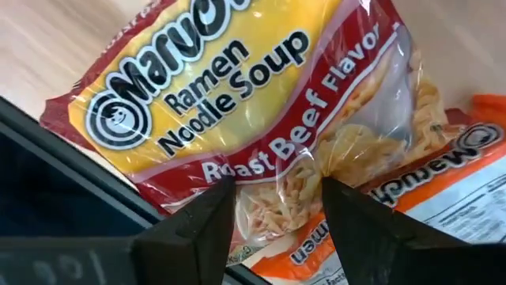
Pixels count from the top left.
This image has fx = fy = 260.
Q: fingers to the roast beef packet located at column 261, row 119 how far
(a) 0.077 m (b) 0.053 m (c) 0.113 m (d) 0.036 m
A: (d) 0.036 m
